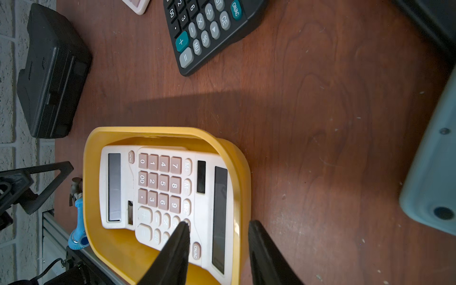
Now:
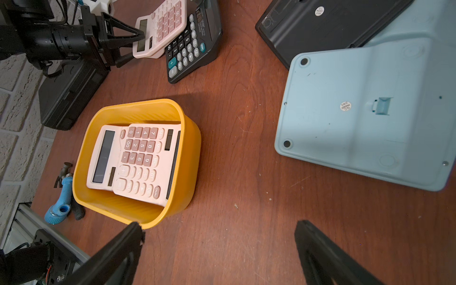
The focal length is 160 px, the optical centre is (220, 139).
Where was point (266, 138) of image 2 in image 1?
[375, 181]
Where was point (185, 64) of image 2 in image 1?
[206, 44]
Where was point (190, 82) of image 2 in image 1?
[215, 72]
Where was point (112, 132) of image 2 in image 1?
[118, 155]
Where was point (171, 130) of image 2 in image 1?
[202, 163]
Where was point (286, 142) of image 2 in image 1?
[441, 211]
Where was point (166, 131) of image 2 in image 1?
[195, 164]
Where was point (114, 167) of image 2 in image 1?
[131, 202]
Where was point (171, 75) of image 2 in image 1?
[184, 64]
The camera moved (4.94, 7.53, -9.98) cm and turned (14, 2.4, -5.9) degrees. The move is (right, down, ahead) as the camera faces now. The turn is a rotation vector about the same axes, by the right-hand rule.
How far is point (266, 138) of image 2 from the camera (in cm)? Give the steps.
Match in image 1: (375, 181)
Lens distortion: small
Without the rotation = (375, 181) rotated by (-14, -2.4, 5.9) degrees = (371, 241)
Disparity in x = 371 - 266 = 105 px
Pixels from centre = 371 - 220 = 151 px
Depth = (focal length * move right - pixels from centre * move ahead) / disparity = (160 * 4.94 - 151 * (-9.98)) / 105 = (790.4 - (-1506.98)) / 105 = 2297.38 / 105 = 21.9 cm
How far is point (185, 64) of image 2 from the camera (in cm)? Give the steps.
Match in image 1: (206, 44)
Lens distortion: small, but non-square pixels can throw off triangulation
Depth by eye: about 29.4 cm
